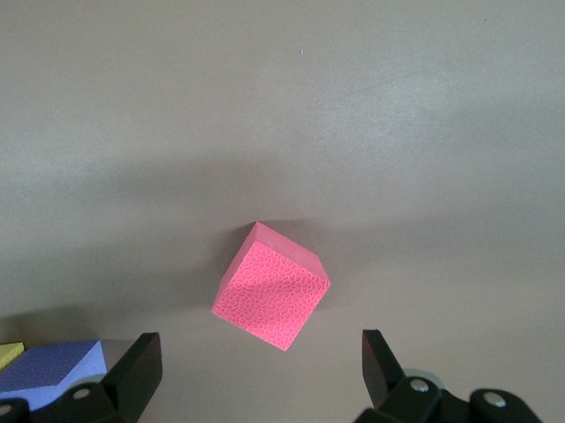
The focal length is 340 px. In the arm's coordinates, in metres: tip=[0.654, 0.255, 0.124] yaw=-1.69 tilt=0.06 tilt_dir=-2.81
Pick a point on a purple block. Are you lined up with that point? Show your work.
Purple block: pixel (44, 372)
Where the gripper would land: (264, 285)
Offset right in the picture ≈ -0.169 m
Offset up in the picture ≈ -0.073 m
Picture right, in the arm's axes = (cos(yaw), sin(yaw)) = (cos(-1.69), sin(-1.69)) = (-0.119, -0.993)
Picture up, in the arm's axes = (-sin(yaw), cos(yaw)) = (0.993, -0.119)
Move = offset right × picture right + offset up × picture up = -0.169 × (-0.119, -0.993) + (-0.073) × (0.993, -0.119) = (-0.052, 0.177) m
Target = tip + move = (0.654, 0.255) + (-0.052, 0.177) = (0.602, 0.432) m
Length of the move = √((-0.052)² + 0.177²) = 0.184 m
Lined up (within 0.02 m)? 0.184 ≥ 0.02, so no
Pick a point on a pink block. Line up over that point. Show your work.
Pink block: pixel (275, 281)
Where the gripper would land: (264, 285)
Offset right in the picture ≈ 0.007 m
Offset up in the picture ≈ 0.003 m
Picture right, in the arm's axes = (cos(yaw), sin(yaw)) = (cos(-1.69), sin(-1.69)) = (-0.119, -0.993)
Picture up, in the arm's axes = (-sin(yaw), cos(yaw)) = (0.993, -0.119)
Move = offset right × picture right + offset up × picture up = 0.007 × (-0.119, -0.993) + 0.003 × (0.993, -0.119) = (0.002, -0.007) m
Target = tip + move = (0.654, 0.255) + (0.002, -0.007) = (0.656, 0.248) m
Length of the move = √(0.002² + (-0.007)²) = 0.007 m
Lined up already (within 0.02 m)? 0.007 < 0.02, so yes
